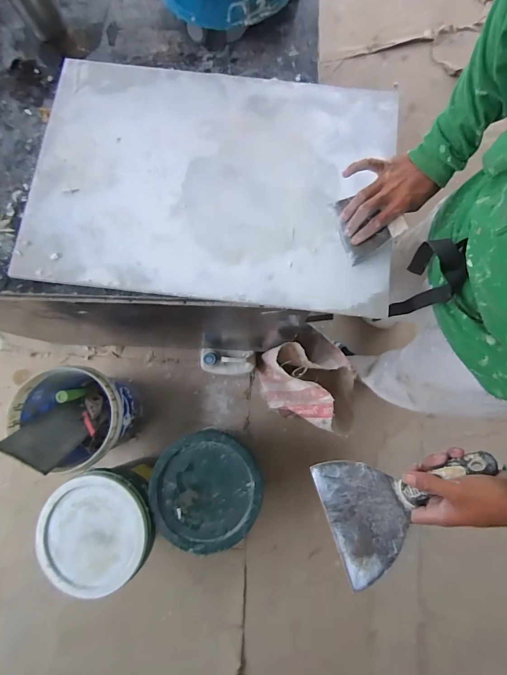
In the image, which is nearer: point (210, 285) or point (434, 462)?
point (434, 462)

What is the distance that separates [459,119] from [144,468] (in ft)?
3.694

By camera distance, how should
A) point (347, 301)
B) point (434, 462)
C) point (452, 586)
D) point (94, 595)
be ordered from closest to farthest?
1. point (434, 462)
2. point (347, 301)
3. point (94, 595)
4. point (452, 586)

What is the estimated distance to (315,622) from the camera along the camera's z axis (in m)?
1.252

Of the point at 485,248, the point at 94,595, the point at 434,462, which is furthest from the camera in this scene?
the point at 94,595

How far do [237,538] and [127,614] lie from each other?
62.3 centimetres

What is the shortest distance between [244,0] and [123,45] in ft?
0.783

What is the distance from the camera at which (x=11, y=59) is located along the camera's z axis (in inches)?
24.73

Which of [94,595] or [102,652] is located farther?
[102,652]

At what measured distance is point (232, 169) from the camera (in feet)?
1.895

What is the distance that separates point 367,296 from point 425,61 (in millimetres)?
1598

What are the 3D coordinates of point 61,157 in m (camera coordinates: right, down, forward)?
(-0.321, -0.303, 0.584)

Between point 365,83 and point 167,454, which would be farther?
point 365,83

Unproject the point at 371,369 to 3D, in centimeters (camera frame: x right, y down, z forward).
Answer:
(36.0, 9.9, 105.4)

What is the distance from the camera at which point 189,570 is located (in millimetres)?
1248

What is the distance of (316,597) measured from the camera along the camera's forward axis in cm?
129.2

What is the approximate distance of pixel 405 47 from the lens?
149.7cm

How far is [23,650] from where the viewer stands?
3.661 ft

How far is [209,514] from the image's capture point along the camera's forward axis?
3.106ft

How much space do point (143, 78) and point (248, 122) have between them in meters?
0.202

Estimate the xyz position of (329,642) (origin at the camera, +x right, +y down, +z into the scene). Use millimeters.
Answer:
(264, 1048, 1210)

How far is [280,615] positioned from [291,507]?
0.386m

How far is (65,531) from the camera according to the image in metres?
0.941
